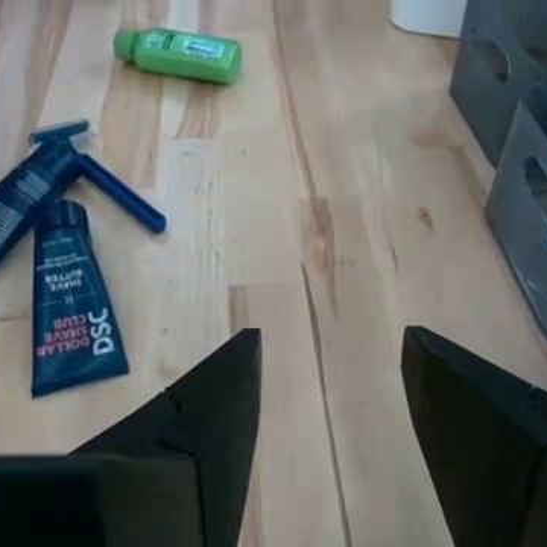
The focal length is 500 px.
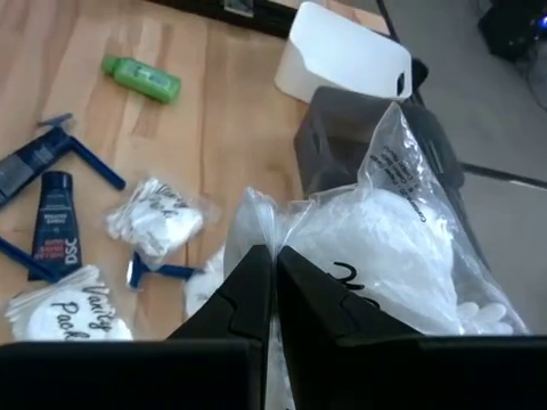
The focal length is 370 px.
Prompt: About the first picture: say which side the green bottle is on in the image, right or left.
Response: left

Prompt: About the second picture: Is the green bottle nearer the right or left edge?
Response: left

